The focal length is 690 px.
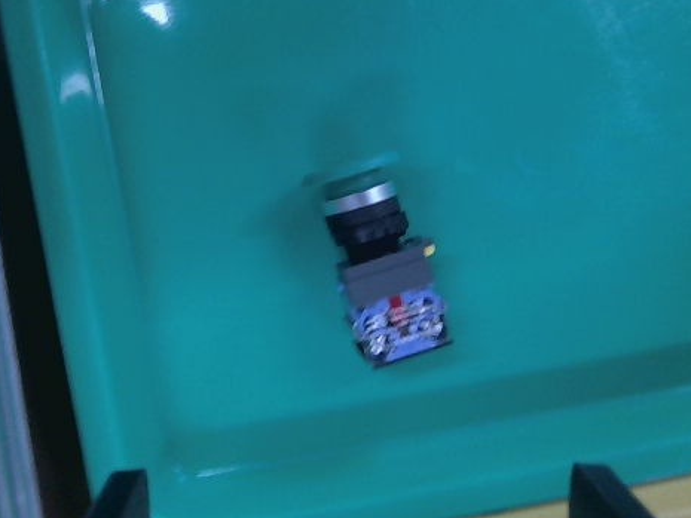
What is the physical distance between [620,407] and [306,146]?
0.17 metres

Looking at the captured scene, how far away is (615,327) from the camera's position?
0.29 metres

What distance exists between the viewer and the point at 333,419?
0.29 meters

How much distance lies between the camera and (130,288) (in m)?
0.27

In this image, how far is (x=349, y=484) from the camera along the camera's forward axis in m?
0.27

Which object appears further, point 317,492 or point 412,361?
point 412,361

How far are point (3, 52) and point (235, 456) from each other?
0.19 metres

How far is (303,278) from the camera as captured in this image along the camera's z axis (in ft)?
0.93

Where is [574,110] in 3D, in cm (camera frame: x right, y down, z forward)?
(9.5, -6.2, 28.7)

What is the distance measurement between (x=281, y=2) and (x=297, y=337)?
13.8 centimetres

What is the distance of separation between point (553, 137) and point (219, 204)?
5.54 inches

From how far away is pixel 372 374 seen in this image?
28.6 cm

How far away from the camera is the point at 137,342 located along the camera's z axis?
0.27 metres

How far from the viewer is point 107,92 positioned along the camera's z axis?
271 mm

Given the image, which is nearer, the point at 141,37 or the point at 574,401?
the point at 141,37

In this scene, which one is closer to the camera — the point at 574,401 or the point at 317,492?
the point at 317,492

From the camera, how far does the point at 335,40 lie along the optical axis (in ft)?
0.91

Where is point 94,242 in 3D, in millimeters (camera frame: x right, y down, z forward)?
(-95, -6, 254)

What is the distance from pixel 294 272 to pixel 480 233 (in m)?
0.08

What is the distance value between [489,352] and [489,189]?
68 millimetres

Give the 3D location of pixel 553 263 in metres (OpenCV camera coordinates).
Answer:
(0.086, 0.002, 0.290)
